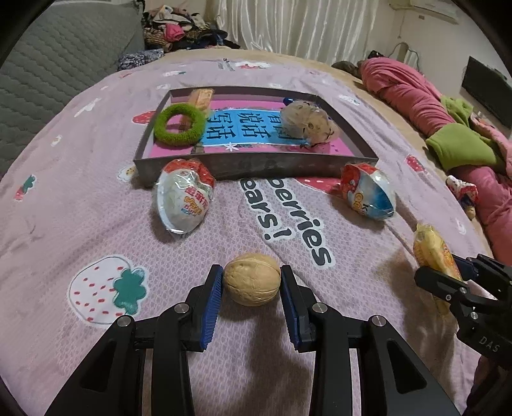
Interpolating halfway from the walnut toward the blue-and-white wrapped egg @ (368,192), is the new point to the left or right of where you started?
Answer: Right
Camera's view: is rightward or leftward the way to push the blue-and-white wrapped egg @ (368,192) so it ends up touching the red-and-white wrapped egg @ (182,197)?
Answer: Leftward
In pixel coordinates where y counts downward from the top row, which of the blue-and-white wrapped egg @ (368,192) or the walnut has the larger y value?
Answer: The walnut
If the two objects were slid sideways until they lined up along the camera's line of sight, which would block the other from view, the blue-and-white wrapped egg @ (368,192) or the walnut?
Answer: The walnut
